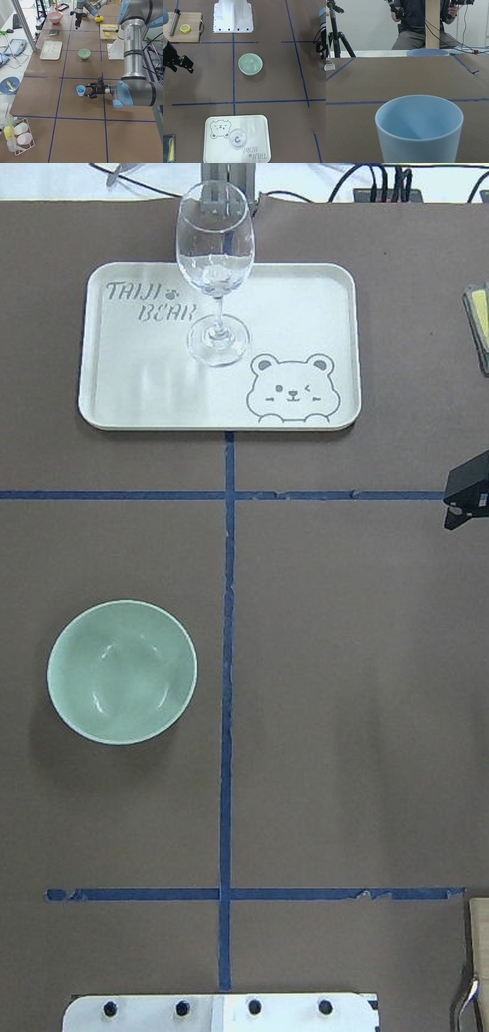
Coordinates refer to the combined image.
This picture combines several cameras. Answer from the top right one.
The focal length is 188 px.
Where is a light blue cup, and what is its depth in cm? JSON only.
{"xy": [419, 128], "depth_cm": 20.5}
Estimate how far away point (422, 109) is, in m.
0.203
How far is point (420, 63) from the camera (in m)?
0.659
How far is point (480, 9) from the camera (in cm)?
260.1
